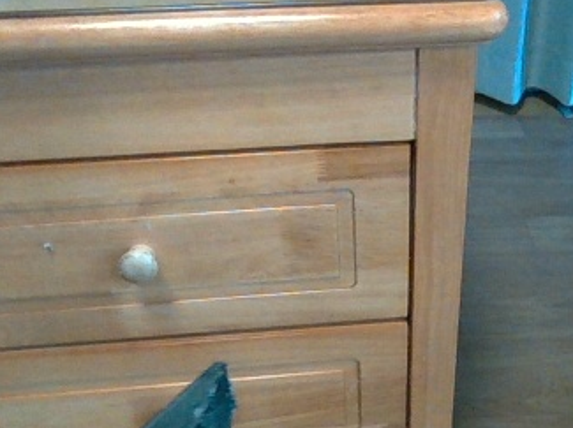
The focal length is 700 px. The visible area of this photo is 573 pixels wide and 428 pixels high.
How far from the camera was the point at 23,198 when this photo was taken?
46.5cm

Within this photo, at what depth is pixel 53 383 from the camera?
0.545 meters

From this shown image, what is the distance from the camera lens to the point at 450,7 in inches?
15.69

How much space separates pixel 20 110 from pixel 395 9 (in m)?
0.228

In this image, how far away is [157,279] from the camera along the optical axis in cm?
49.8

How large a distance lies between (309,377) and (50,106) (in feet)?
0.891

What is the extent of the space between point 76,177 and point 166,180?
5.5 cm

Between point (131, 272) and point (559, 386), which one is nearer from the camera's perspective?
point (131, 272)

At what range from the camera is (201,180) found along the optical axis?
1.509 feet

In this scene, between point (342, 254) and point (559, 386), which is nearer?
point (342, 254)

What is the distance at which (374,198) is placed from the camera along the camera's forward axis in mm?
467

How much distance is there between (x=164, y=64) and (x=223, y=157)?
0.222 feet

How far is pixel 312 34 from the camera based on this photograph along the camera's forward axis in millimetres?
402

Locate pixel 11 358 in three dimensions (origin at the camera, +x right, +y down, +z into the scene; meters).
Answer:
(-0.196, 0.104, 0.531)

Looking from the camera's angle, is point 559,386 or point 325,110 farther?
point 559,386

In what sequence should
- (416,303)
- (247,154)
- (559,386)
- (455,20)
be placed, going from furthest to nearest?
(559,386), (416,303), (247,154), (455,20)

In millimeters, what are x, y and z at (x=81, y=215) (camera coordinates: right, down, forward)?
(-130, 1, 472)

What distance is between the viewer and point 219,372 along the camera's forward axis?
0.102 meters

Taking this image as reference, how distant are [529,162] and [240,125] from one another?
97.0cm

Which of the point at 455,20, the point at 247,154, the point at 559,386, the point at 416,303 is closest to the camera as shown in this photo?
the point at 455,20

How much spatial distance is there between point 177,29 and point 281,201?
129 millimetres

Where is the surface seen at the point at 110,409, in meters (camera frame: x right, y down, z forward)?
(-0.134, 0.151, 0.560)

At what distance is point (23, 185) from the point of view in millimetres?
460
